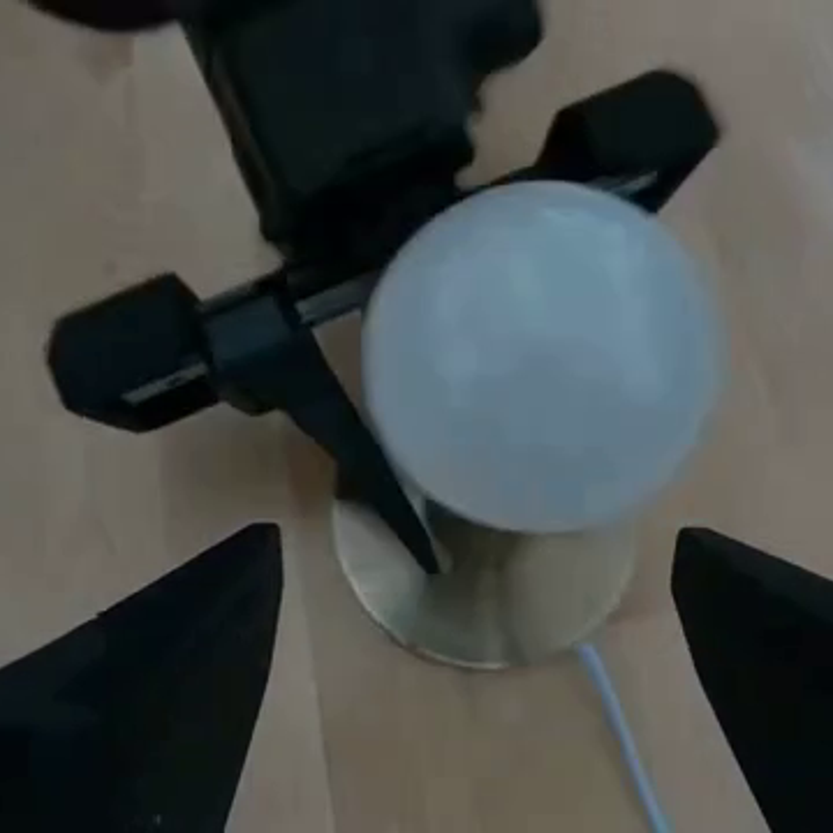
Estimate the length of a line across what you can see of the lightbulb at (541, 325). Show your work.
True size ≈ 6.1 cm
Opposite edges: (541, 183), (541, 531)
Apparent size = 531 - 183 = 348 px
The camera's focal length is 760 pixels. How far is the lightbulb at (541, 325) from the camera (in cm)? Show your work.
Distance = focal length · true size / apparent size = 760 · 6.1 / 348 = 13.3 cm
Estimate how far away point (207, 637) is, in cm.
7.6
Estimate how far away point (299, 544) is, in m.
0.26
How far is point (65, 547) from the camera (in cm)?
25.8
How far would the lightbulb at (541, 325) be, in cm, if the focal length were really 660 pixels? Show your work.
Distance = focal length · true size / apparent size = 660 · 6.1 / 348 = 11.6 cm
